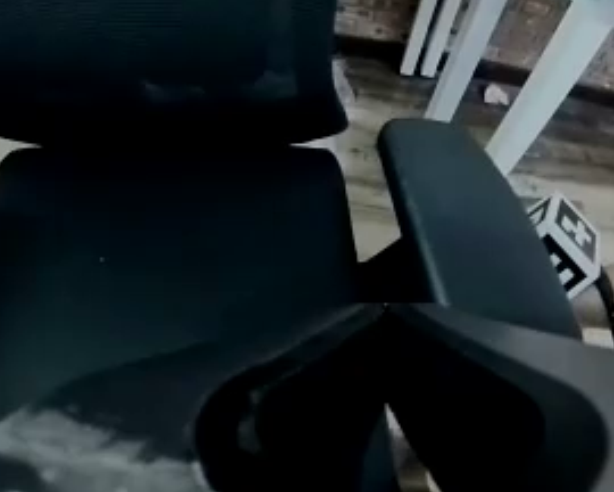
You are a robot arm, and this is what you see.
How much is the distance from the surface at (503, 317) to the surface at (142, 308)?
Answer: 328 millimeters
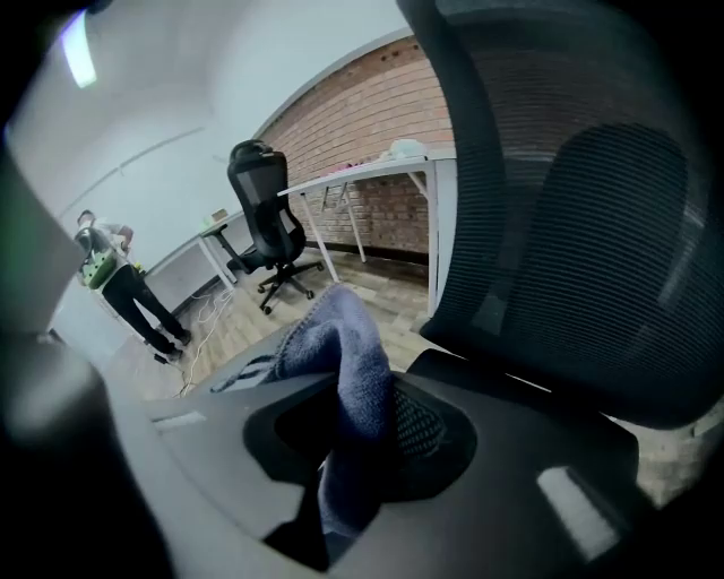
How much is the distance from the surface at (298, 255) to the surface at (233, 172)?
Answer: 652 millimeters
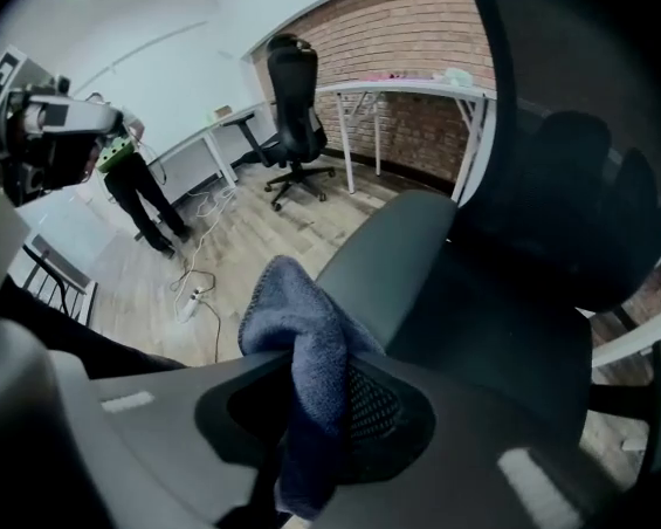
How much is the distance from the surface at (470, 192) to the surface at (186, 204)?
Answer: 2892 millimeters
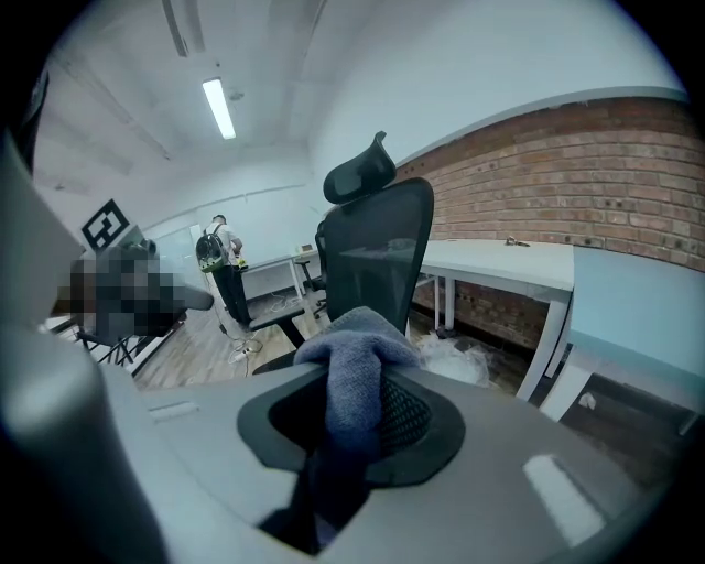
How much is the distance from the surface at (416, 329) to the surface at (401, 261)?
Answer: 1183 millimeters
